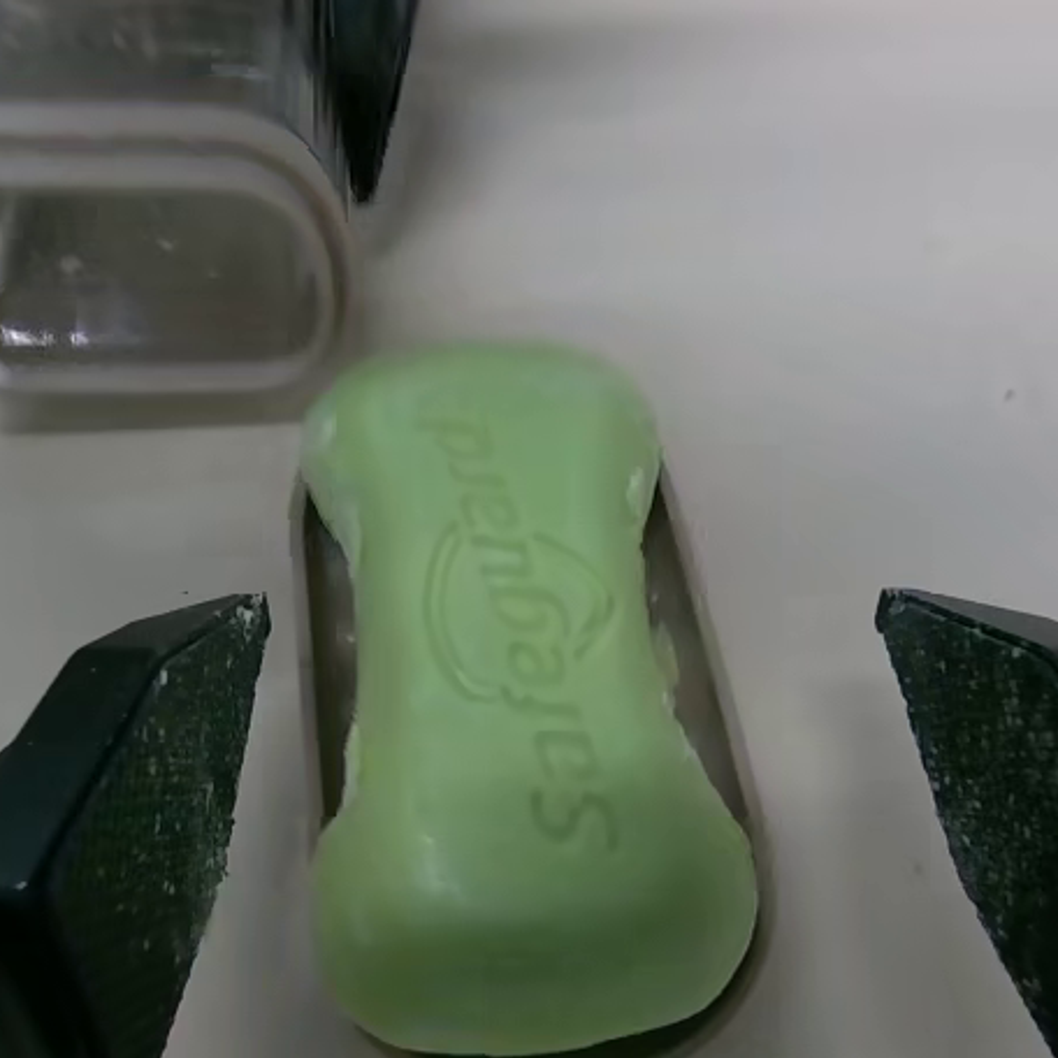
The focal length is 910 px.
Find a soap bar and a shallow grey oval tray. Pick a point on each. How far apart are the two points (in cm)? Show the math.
Soap bar: at (520, 792), depth: about 8.9 cm
Shallow grey oval tray: at (692, 611), depth: about 12.1 cm
Difference across the image: about 2.9 cm
Depth difference = 12.1 - 8.9 = 3.2 cm
Distance = sqrt(difference across the image^2 + depth difference^2) = sqrt(2.9^2 + 3.2^2) = 4.3 cm
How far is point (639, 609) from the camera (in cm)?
10.4
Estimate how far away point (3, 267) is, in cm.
14.2
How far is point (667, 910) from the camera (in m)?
0.086
